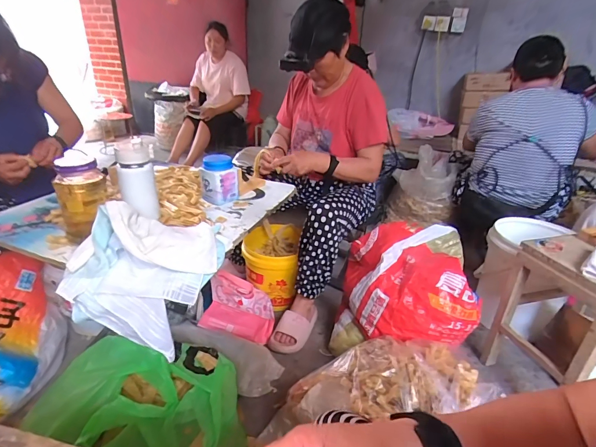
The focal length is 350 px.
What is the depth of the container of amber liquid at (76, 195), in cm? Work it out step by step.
Opposite edges: (66, 150), (89, 233)
Actual size ~ 17.7 cm
Size in the image = sqrt((89 - 66)**2 + (233 - 150)**2) = 86 px
Distance = focal length * actual size / size in the image = 350 * 17.7 / 86 = 72.0 cm
